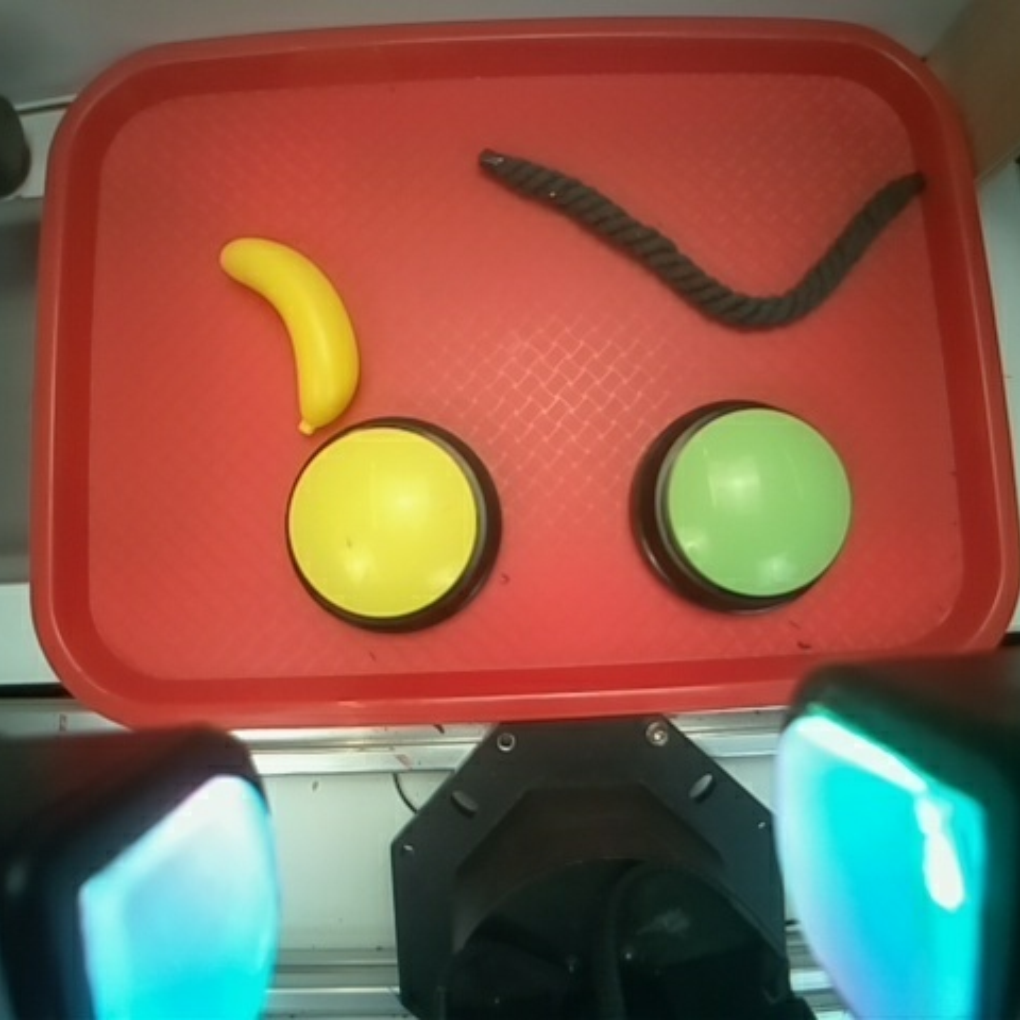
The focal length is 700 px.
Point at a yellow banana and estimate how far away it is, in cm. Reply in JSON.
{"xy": [307, 321], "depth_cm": 28.5}
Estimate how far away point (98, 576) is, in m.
0.29
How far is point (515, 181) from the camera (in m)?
0.31
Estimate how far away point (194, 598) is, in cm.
29.2
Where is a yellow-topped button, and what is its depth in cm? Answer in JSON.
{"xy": [387, 525], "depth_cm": 25.9}
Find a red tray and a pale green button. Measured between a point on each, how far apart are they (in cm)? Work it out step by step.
Red tray: at (521, 638), depth ≈ 29.4 cm
Pale green button: at (755, 502), depth ≈ 26.7 cm
Offset in the image plane ≈ 10.6 cm
Depth offset = 29.4 - 26.7 = 2.7 cm
Straight-line distance = √(offset in the image plane² + depth offset²) = √(10.6² + 2.7²) = 10.9 cm
